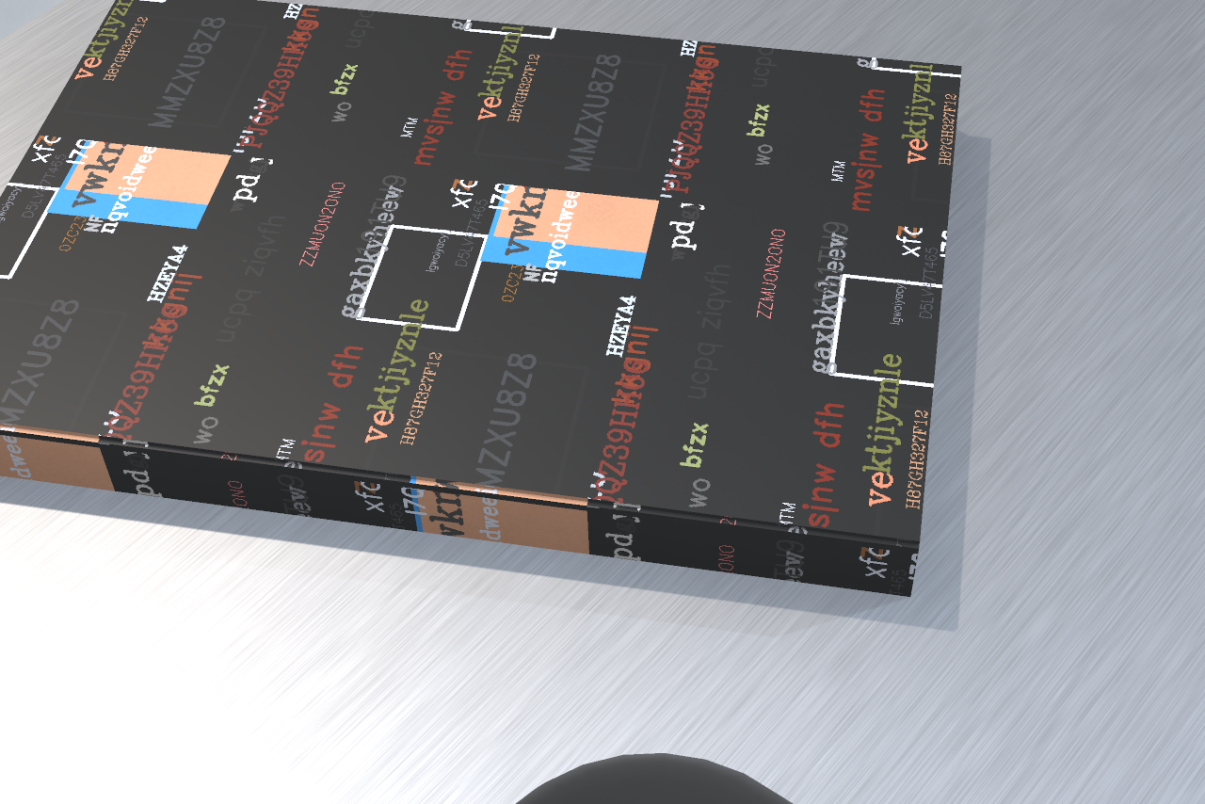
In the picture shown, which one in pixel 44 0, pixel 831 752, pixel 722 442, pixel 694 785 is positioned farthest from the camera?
pixel 44 0

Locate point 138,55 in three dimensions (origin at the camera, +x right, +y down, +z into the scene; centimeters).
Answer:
(-11.3, -8.5, 45.1)

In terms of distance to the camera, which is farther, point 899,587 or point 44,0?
point 44,0

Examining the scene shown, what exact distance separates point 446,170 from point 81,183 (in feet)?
0.272

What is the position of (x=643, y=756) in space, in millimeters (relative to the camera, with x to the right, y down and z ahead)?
(6, 53, 276)

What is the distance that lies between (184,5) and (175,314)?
0.109 meters

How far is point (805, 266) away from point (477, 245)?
0.234 feet

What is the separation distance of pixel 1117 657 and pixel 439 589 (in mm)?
131

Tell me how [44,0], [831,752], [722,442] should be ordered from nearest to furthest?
[831,752], [722,442], [44,0]

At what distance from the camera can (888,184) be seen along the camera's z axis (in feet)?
1.355

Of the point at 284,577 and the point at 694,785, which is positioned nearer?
the point at 694,785

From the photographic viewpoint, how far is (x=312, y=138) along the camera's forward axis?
0.428 meters

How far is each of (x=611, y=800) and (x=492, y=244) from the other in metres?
0.171

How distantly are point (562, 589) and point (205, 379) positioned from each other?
86 mm

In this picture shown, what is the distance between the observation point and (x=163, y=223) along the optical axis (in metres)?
0.410

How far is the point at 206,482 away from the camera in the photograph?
0.373m

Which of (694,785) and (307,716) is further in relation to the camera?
(307,716)

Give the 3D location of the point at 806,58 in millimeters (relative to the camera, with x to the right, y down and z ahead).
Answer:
(49, -82, 443)

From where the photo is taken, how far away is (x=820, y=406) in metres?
0.370

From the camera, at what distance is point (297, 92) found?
0.440 m

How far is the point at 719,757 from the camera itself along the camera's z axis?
337 millimetres

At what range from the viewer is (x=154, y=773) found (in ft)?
1.107

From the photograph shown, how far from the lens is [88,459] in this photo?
37.5 centimetres
